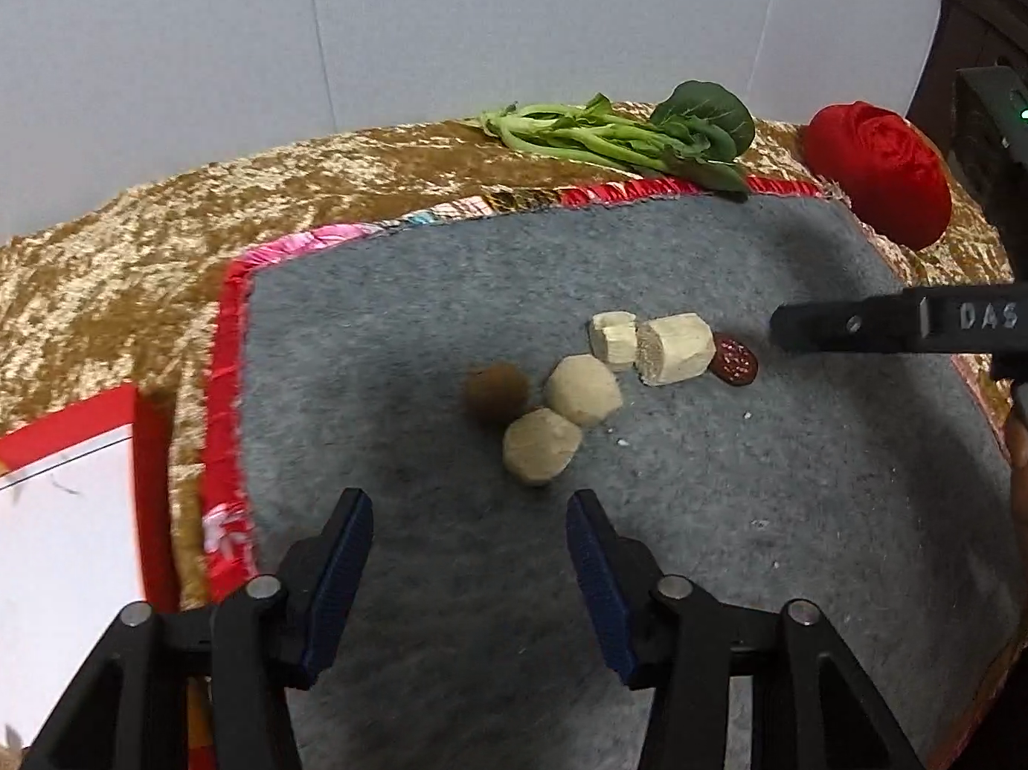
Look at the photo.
To grasp the pale fruit chunks seen at 582,389, what opening width is needed? A rough figure will do. Answer in a sentence. For the pale fruit chunks seen at 582,389, the width is 0.03 meters.
Depth of the pale fruit chunks seen at 582,389 from the viewer? A rough figure will do. Answer in a sentence. Looking through the camera, the pale fruit chunks seen at 582,389 is about 0.16 meters away.
